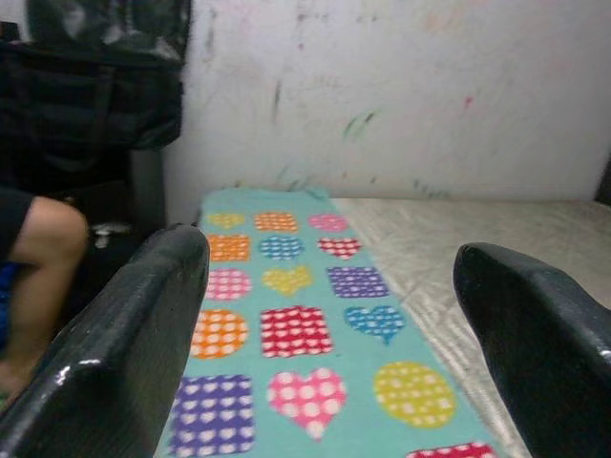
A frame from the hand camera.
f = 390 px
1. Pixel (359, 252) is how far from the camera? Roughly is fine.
41 inches
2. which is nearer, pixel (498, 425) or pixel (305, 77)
Pixel (498, 425)
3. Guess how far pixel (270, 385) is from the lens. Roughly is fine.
23 inches
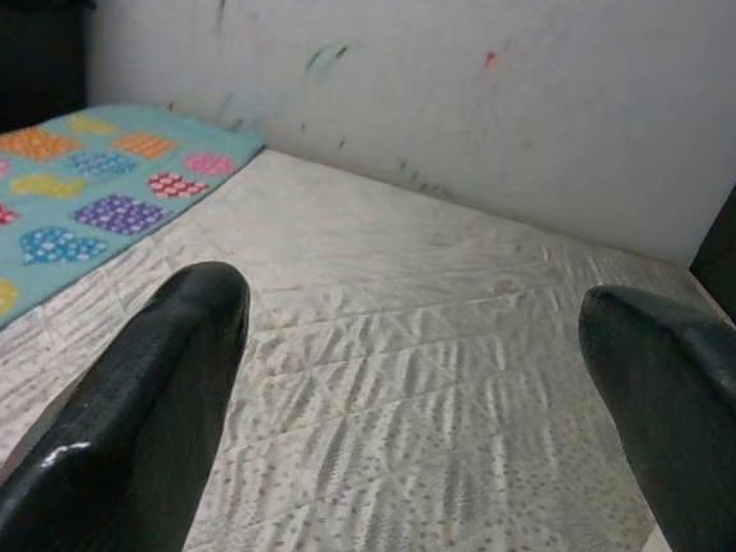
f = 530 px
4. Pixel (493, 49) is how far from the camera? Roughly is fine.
49 inches
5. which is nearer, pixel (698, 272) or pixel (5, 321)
Pixel (5, 321)
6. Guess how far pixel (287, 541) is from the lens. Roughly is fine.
19 inches
